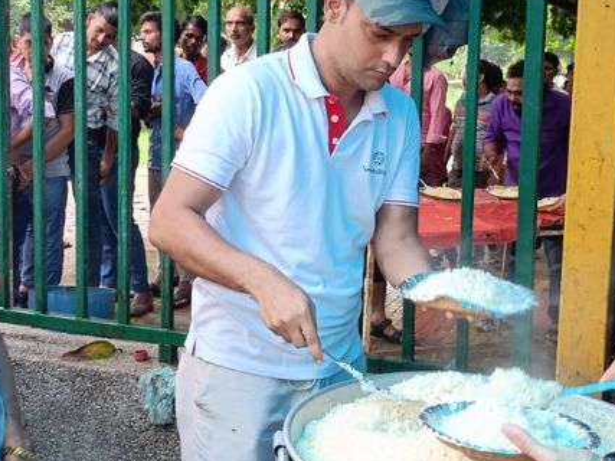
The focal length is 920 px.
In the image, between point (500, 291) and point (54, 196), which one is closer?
point (500, 291)

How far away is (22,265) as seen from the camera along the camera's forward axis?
686 centimetres

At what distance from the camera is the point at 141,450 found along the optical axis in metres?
4.46

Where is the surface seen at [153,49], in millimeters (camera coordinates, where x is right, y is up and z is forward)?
(-1162, 1369, 7001)

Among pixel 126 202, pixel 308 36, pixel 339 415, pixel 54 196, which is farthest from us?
pixel 54 196

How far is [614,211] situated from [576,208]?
0.13 meters

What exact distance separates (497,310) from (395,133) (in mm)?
609

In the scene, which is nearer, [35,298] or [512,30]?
[35,298]

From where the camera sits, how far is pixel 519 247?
10.9 feet

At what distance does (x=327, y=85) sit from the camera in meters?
2.36

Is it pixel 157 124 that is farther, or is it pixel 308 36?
pixel 157 124

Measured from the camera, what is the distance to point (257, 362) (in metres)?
2.36

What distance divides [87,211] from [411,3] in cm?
270

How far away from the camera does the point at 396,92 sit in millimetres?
2533

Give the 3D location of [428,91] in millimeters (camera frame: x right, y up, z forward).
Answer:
(1103, 1268, 8291)

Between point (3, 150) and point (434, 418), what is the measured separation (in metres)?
3.28

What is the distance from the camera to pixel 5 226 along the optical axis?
4638 millimetres

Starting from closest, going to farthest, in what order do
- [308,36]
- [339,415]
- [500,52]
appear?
[339,415]
[308,36]
[500,52]

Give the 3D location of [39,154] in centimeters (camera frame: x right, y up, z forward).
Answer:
(-124, 35, 435)

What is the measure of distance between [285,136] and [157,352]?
3006 mm

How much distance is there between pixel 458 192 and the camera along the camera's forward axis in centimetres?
589

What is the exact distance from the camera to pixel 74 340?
5.19 m

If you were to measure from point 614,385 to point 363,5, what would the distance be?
3.48 ft
